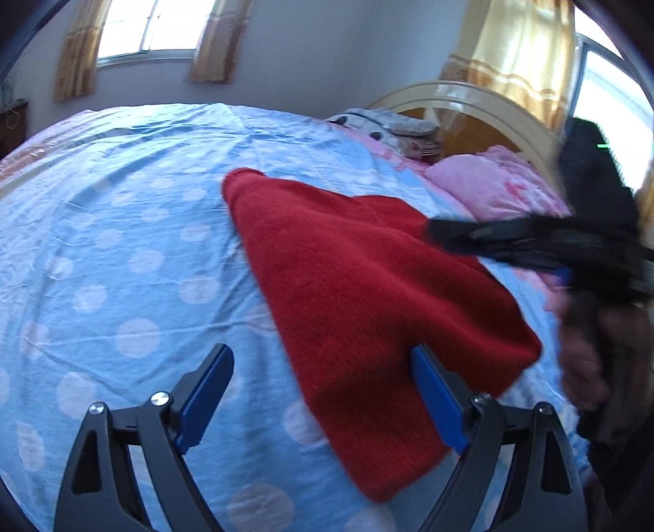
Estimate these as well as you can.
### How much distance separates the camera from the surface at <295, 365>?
Around 4.7 in.

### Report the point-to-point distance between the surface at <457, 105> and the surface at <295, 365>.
Around 55.1 in.

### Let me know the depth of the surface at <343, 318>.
Around 4.5 in.

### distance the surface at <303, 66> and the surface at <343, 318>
Around 87.0 in.

